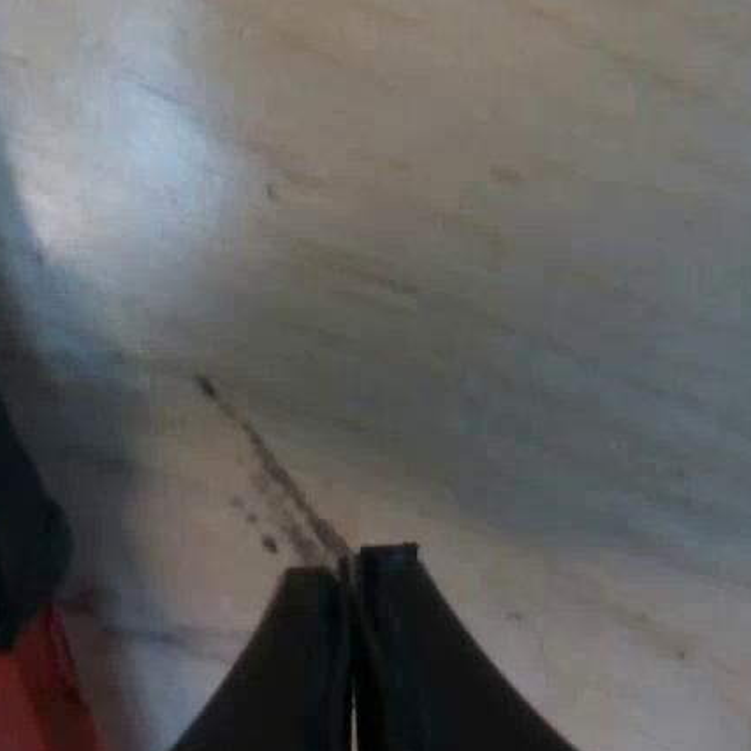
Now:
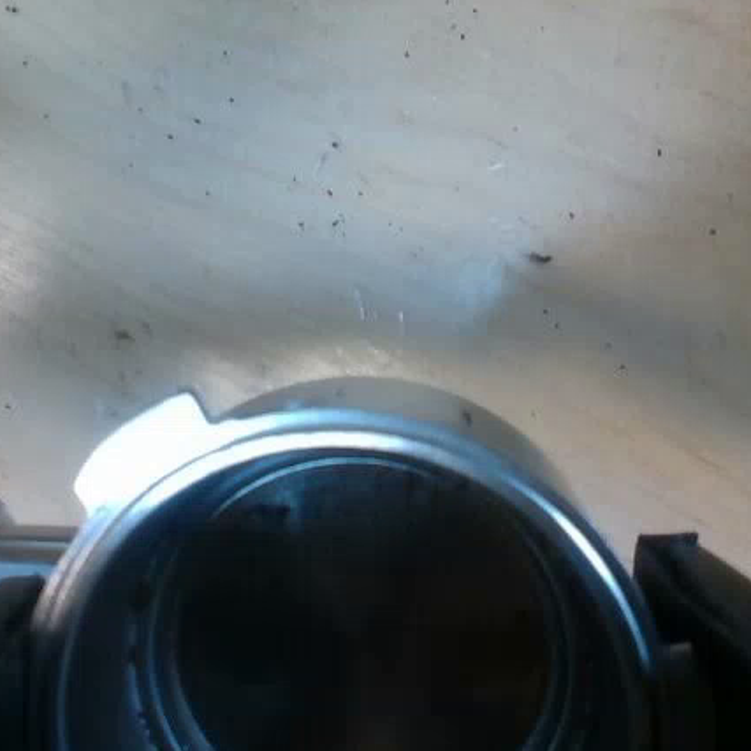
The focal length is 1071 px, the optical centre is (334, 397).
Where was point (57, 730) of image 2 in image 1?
out of view
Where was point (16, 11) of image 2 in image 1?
out of view
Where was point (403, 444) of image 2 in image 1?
out of view
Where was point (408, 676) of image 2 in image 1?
out of view
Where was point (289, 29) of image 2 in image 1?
out of view
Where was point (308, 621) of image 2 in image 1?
out of view
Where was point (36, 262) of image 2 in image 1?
out of view
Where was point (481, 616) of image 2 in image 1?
out of view
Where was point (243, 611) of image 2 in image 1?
out of view
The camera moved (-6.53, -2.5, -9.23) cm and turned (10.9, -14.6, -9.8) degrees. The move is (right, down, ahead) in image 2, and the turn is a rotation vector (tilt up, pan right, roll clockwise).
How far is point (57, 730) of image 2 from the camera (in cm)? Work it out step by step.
Match in image 1: out of view, so can't triangulate
Depth by eye ≈ 9.7 cm
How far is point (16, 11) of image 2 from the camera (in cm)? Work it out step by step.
Match in image 1: out of view, so can't triangulate
Depth by eye ≈ 26.2 cm
